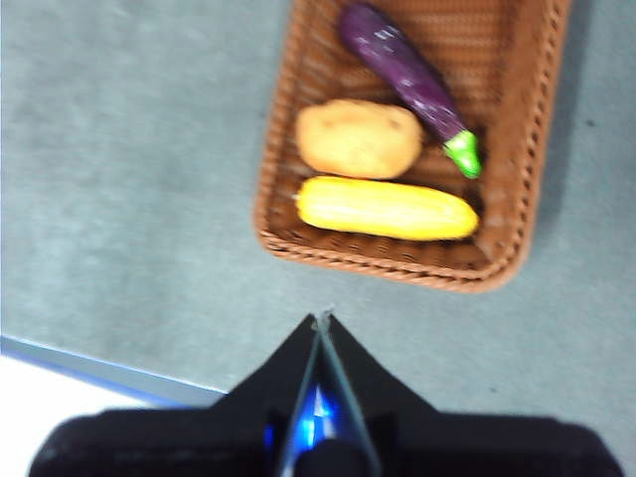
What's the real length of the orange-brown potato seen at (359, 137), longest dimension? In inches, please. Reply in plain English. The true length of the orange-brown potato seen at (359, 137), not its pixel size, is 3.8in.
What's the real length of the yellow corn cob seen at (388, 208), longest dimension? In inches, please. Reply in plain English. The true length of the yellow corn cob seen at (388, 208), not its pixel size, is 5.3in.
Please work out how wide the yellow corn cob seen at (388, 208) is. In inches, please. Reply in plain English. The true width of the yellow corn cob seen at (388, 208) is 1.6in.
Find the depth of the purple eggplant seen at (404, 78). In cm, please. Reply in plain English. The purple eggplant seen at (404, 78) is at a depth of 33.5cm.
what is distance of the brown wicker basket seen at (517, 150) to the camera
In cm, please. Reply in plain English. From the viewpoint of this photo, the brown wicker basket seen at (517, 150) is 29.4cm away.
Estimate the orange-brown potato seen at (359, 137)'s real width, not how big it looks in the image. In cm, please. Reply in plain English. The orange-brown potato seen at (359, 137) is roughly 5.6cm across.
